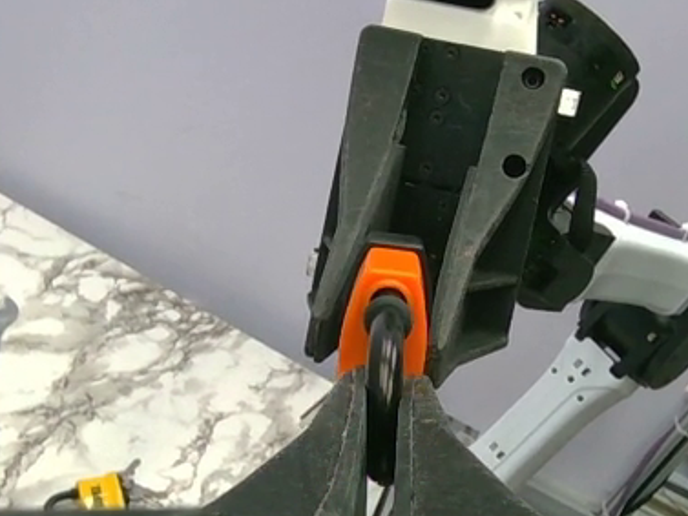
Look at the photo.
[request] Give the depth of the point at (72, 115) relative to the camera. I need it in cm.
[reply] Approx. 97.5 centimetres
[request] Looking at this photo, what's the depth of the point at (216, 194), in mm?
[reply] Approx. 952 millimetres
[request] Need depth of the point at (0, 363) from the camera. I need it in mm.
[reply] Approx. 768 millimetres
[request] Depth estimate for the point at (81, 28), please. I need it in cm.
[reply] Approx. 92.3 centimetres
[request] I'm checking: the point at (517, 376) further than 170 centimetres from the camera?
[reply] No
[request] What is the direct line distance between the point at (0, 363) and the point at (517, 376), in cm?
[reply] Approx. 60.1 centimetres
